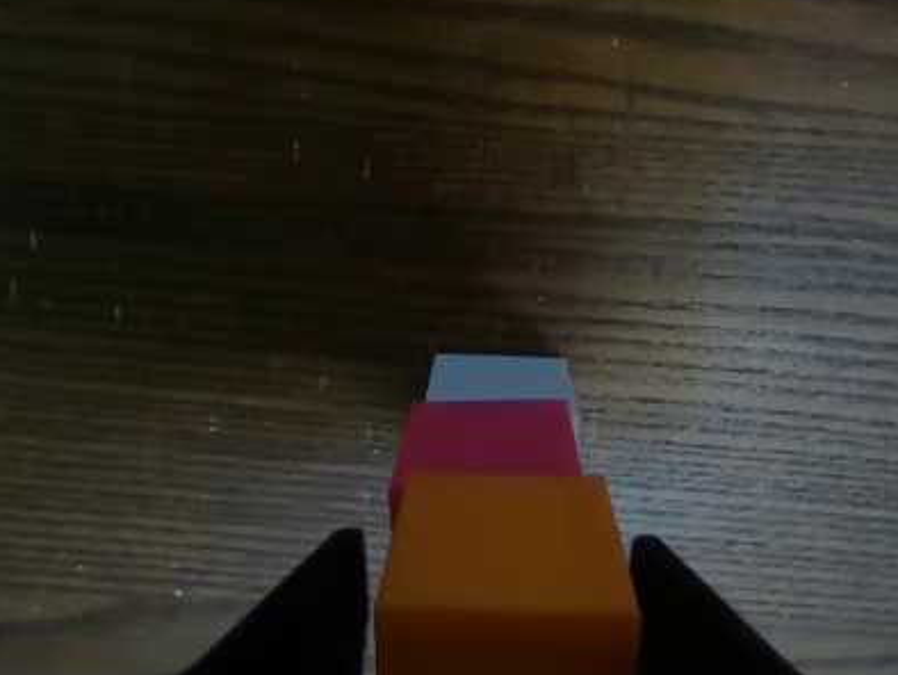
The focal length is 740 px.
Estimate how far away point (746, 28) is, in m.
0.13
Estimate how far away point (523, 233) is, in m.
0.14
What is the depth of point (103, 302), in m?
0.14
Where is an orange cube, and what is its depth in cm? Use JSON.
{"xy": [509, 621], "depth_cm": 6.9}
